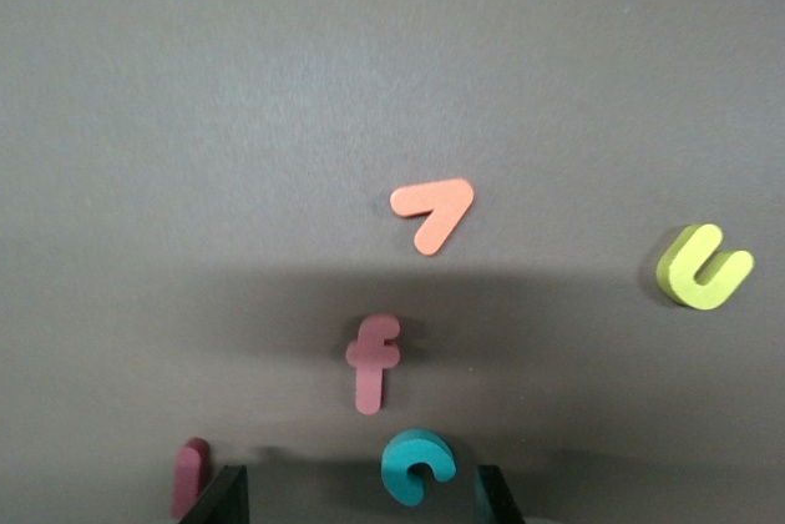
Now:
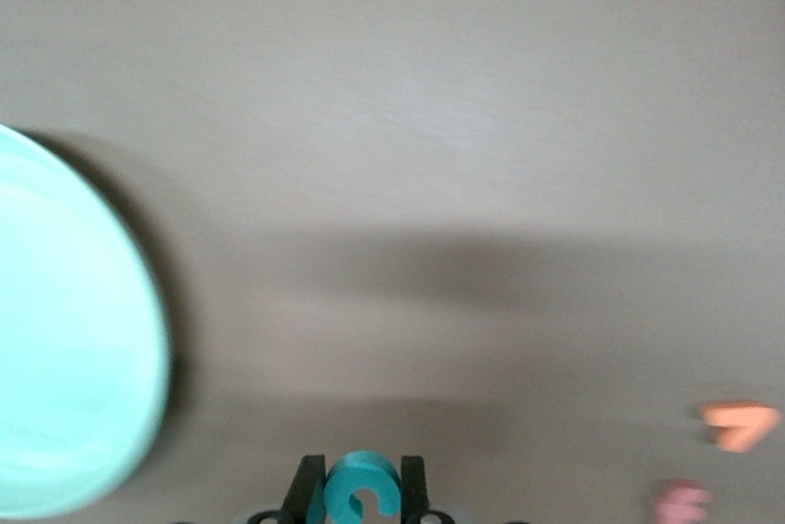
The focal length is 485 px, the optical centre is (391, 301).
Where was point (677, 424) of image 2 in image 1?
[361, 228]
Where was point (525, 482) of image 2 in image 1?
[164, 338]
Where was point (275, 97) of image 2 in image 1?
out of view
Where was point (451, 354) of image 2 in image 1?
[21, 139]
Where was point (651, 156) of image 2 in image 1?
out of view
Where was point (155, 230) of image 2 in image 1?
out of view
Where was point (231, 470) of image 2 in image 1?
out of view
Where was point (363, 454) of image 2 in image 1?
moved
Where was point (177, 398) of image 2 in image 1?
out of view
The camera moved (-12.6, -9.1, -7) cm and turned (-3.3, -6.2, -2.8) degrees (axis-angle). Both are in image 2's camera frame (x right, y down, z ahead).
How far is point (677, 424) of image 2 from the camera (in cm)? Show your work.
Match in image 1: (361, 228)
Lens distortion: small
With the camera's turn undone = (361, 228) rotated by (3.3, 6.2, 2.8) degrees = (418, 199)
Shift in x = 418 - 677 = -259 px
Pixels from centre = 418 - 391 = 27 px
Depth = (focal length * move right - pixels from centre * move ahead) / shift = (485 * (-12.6) - 27 * (-7)) / (-259) = (-6111 - (-189)) / (-259) = -5922 / (-259) = 22.9 cm
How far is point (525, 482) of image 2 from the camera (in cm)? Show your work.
Match in image 1: (164, 338)
Lens distortion: small
With the camera's turn undone = (164, 338) rotated by (3.3, 6.2, 2.8) degrees = (225, 300)
Shift in x = 225 - 525 = -300 px
Pixels from centre = 225 - 391 = -166 px
Depth = (focal length * move right - pixels from centre * move ahead) / shift = (485 * (-12.6) - (-166) * (-7)) / (-300) = (-6111 - 1162) / (-300) = -7273 / (-300) = 24.2 cm
